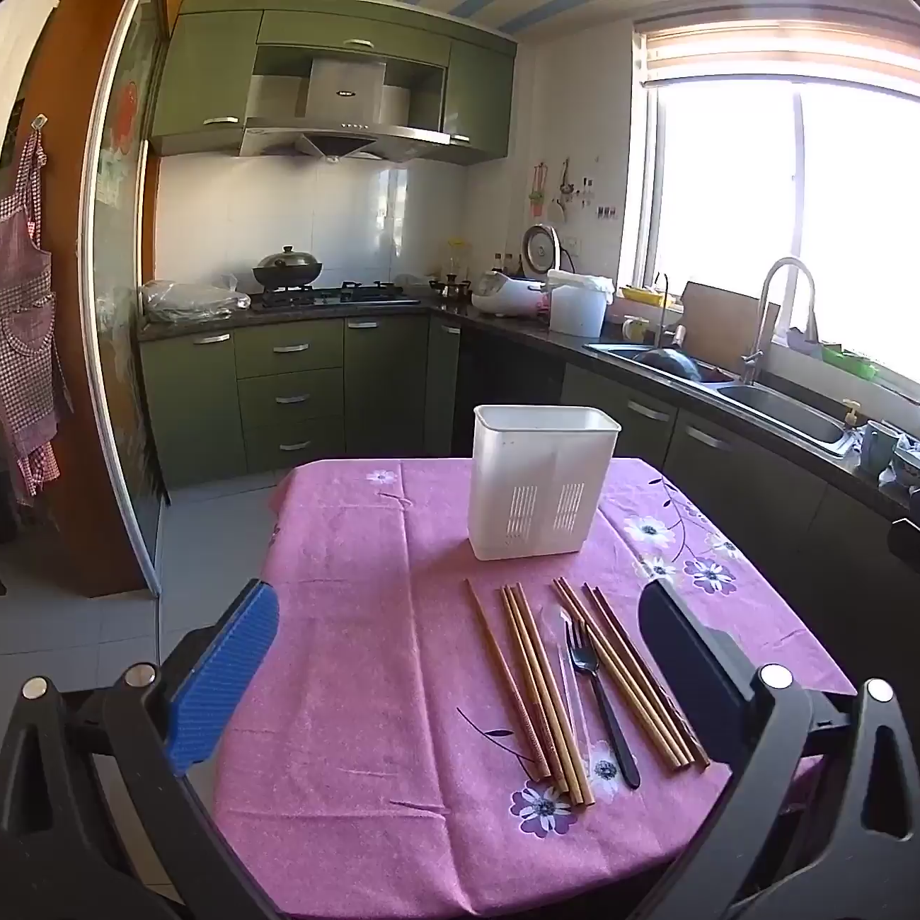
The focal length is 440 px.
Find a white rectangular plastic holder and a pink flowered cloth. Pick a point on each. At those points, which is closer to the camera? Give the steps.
White rectangular plastic holder: at (541, 461), depth: about 41.0 cm
Pink flowered cloth: at (376, 787), depth: about 23.0 cm
Depths: 23.0 < 41.0
Closer: pink flowered cloth
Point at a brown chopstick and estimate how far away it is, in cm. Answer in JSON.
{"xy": [494, 650], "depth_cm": 35.1}
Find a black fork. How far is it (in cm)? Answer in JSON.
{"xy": [584, 659], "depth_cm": 34.1}
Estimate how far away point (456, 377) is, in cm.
179.5
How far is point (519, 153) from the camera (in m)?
1.82
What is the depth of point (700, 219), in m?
1.33
